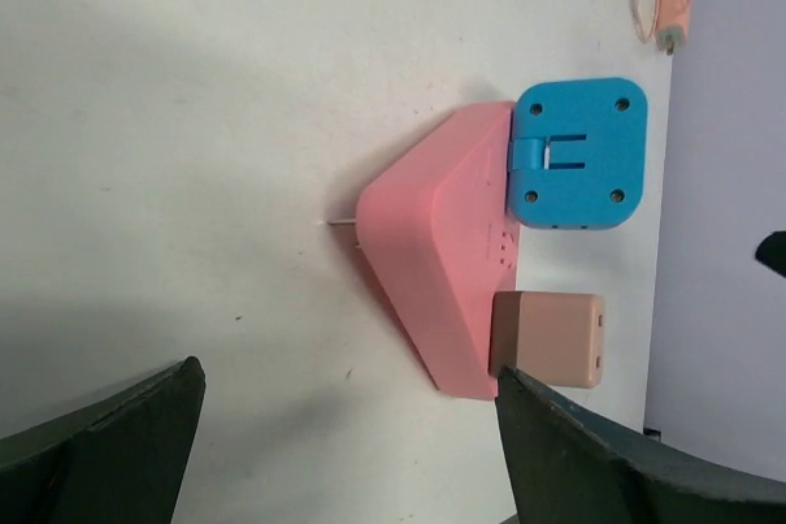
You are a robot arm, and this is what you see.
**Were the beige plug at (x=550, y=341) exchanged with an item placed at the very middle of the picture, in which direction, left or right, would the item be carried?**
right

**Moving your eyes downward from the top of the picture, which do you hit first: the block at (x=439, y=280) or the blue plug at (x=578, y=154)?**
the blue plug

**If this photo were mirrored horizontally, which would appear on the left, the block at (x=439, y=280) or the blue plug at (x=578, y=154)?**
the blue plug

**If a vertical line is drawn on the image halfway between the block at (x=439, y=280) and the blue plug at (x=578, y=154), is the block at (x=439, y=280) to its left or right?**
left

